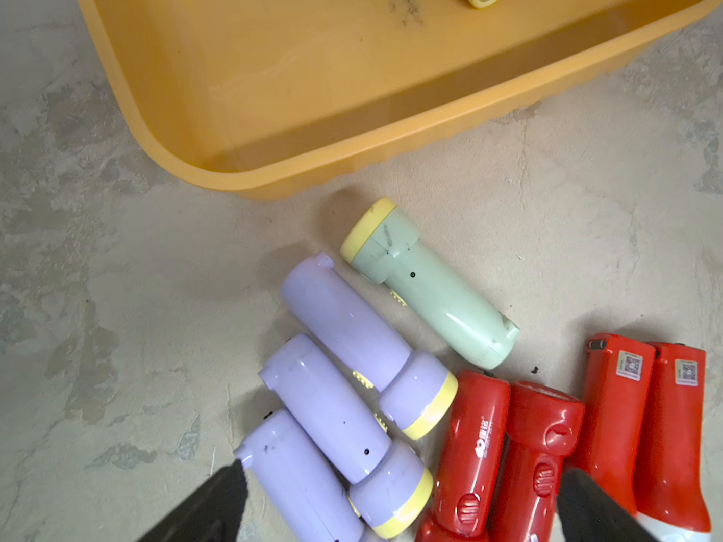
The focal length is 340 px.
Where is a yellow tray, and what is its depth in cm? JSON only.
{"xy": [269, 94], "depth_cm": 23.5}
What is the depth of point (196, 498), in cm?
7.7
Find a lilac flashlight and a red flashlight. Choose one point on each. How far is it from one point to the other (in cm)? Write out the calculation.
Lilac flashlight: pixel (412, 379), depth ≈ 19.9 cm
Red flashlight: pixel (544, 411), depth ≈ 20.2 cm
Difference across the image ≈ 8.1 cm
Depth difference = 20.2 − 19.9 = 0.3 cm
Distance = √(difference across the image² + depth difference²) = √(8.1² + 0.3²) = 8.1 cm
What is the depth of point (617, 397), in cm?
21.5
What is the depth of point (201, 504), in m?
0.076
